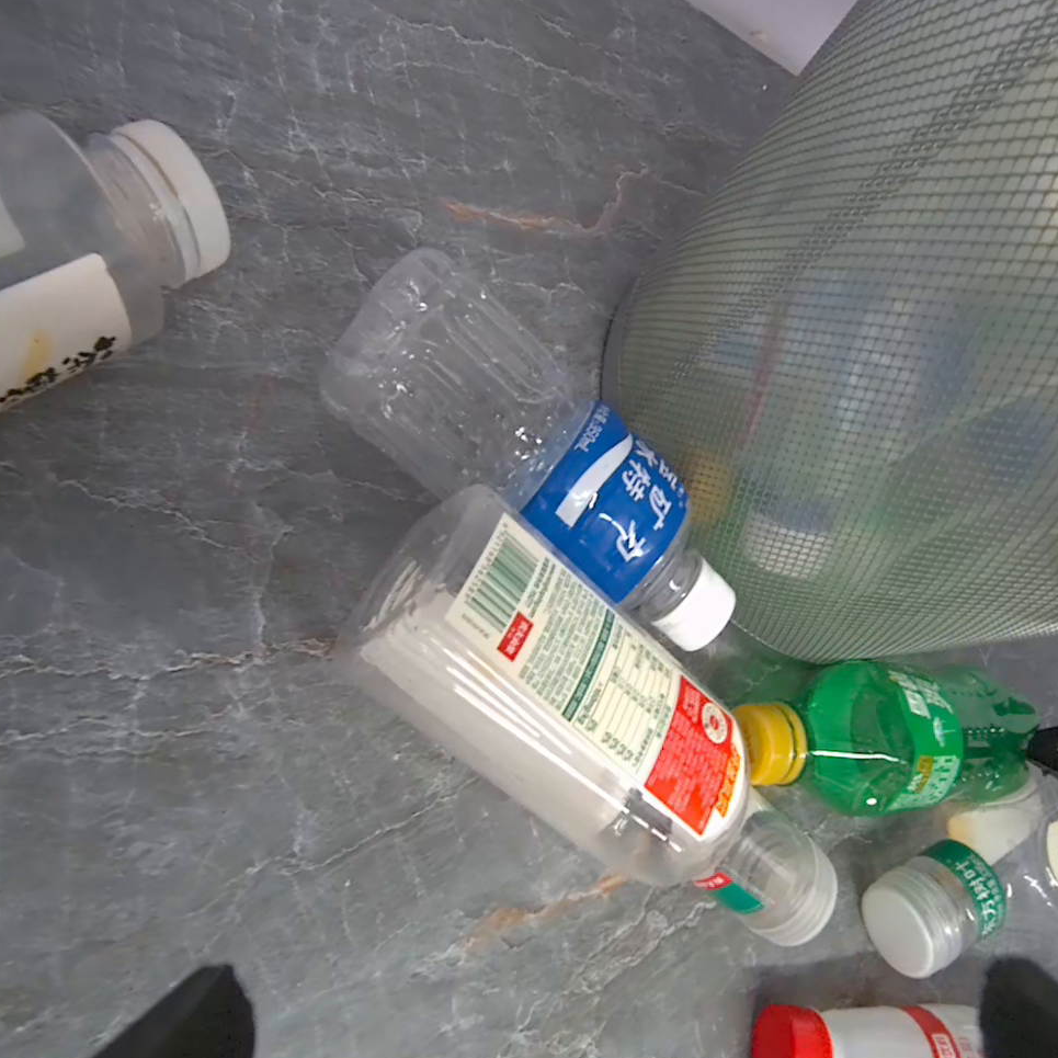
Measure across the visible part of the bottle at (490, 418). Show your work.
Actual size ≈ 16.2 cm
Edge pixels: (360, 310), (729, 617)
Size in pixels = √((729 − 360)² + (617 − 310)²) = 480 px
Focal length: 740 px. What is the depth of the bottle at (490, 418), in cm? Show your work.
Distance from the camera = focal length × actual size ÷ size in pixels = 740 × 16.2 ÷ 480 = 25.0 cm
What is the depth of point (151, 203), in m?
0.208
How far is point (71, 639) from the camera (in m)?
0.214
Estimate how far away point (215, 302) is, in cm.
25.6
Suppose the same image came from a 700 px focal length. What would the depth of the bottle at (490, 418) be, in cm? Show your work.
Distance from the camera = focal length × actual size ÷ size in pixels = 700 × 16.2 ÷ 480 = 23.6 cm
